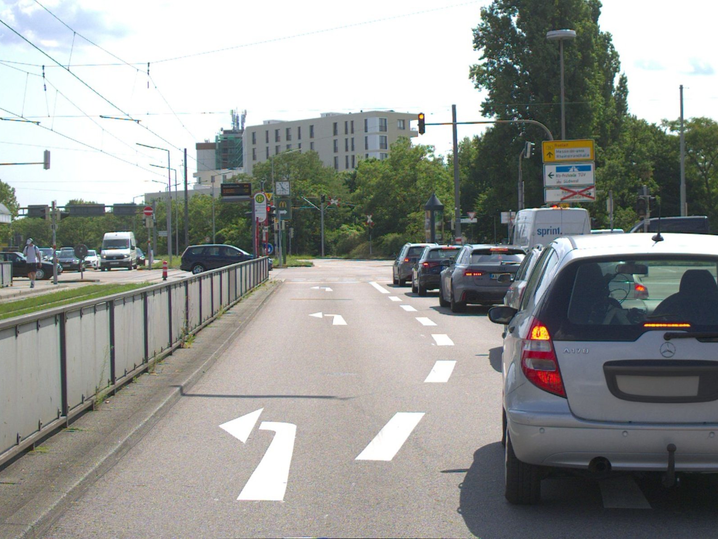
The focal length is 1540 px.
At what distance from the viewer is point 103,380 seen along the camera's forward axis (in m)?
13.0

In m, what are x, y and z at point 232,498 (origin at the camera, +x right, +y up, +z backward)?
(-0.74, -1.34, -9.04)

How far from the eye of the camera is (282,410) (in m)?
14.0

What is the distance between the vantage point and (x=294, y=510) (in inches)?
350

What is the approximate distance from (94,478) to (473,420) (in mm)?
4668

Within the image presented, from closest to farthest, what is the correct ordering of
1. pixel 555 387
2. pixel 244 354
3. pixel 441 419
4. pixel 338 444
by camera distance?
1. pixel 555 387
2. pixel 338 444
3. pixel 441 419
4. pixel 244 354

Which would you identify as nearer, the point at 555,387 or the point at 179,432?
the point at 555,387

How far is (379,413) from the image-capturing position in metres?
13.9

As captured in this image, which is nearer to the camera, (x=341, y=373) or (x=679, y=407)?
(x=679, y=407)

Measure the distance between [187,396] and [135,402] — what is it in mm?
910

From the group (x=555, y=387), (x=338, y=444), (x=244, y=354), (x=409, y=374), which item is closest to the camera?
(x=555, y=387)

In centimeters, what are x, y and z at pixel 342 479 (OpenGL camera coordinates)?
(-11, -136, -1008)

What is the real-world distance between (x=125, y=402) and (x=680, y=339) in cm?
676

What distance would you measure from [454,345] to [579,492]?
1403 cm

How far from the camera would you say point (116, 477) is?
997 cm

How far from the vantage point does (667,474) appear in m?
8.07

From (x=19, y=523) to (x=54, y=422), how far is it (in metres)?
2.78

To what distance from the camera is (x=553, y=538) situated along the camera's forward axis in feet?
26.8

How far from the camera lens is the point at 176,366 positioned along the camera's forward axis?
56.2ft

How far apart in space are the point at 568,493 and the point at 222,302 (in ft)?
58.7

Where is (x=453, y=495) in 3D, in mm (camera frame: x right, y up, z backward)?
(578, -1372, -9404)

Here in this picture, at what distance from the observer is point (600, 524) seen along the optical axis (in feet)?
27.9

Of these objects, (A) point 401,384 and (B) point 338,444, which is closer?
(B) point 338,444
